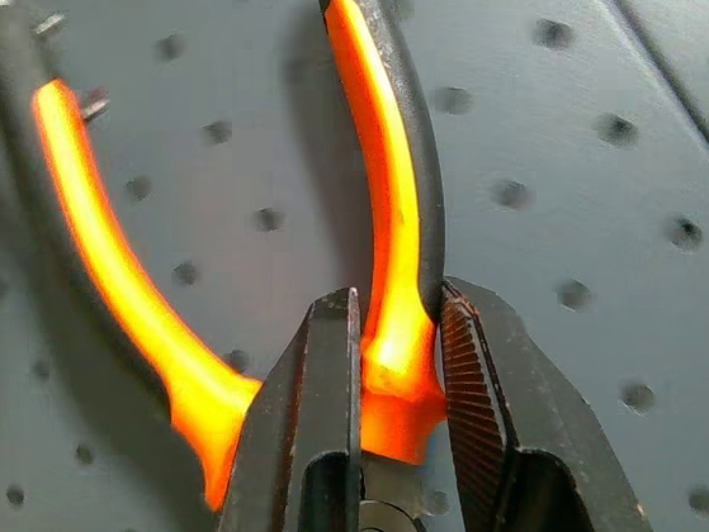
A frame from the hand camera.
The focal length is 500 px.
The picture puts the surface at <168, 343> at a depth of 3.5 inches.
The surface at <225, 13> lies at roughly 4.7 inches from the camera.
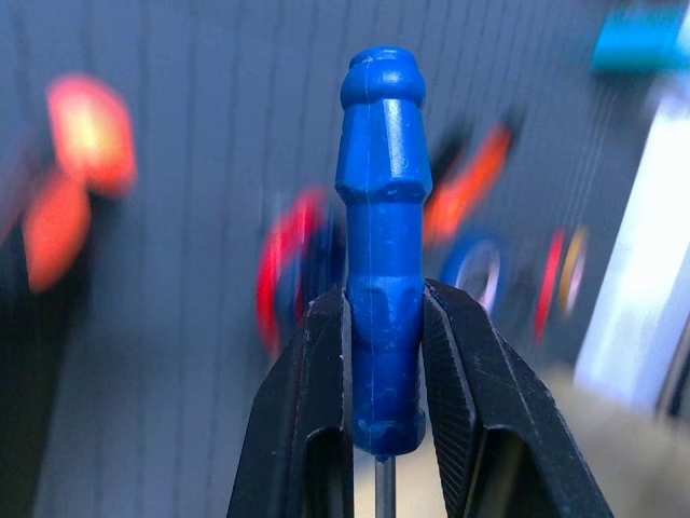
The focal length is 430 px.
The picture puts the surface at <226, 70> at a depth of 9.9 inches.
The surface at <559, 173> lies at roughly 21.0 inches from the camera.
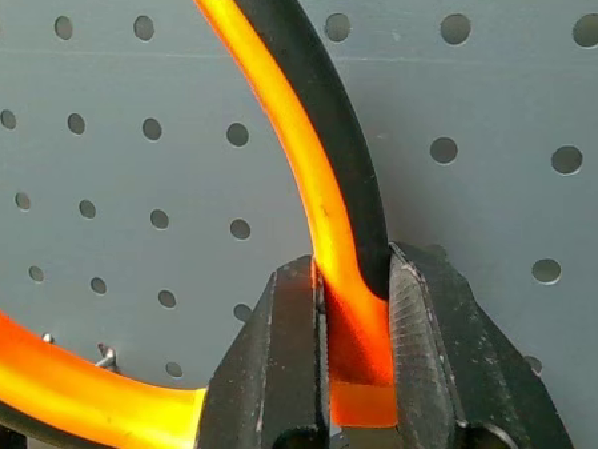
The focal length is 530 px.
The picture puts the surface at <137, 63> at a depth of 5.3 inches.
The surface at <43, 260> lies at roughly 6.8 inches from the camera.
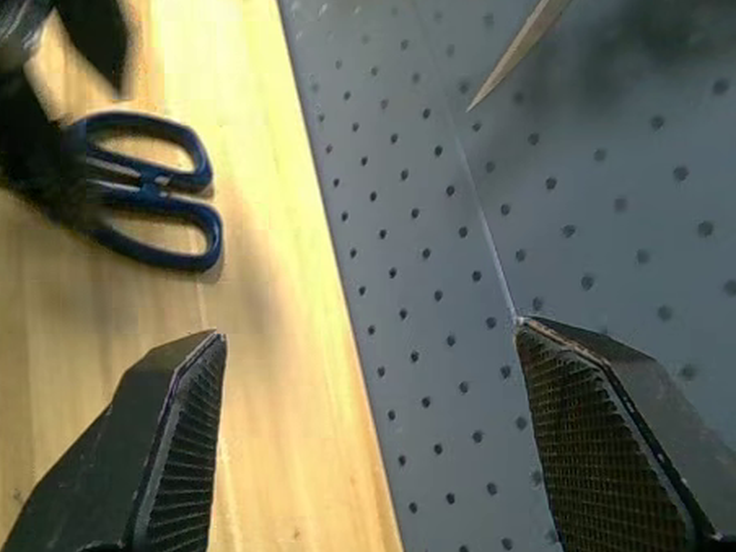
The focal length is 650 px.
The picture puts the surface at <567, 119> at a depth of 11.8 inches.
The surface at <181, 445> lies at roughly 2.8 inches from the camera.
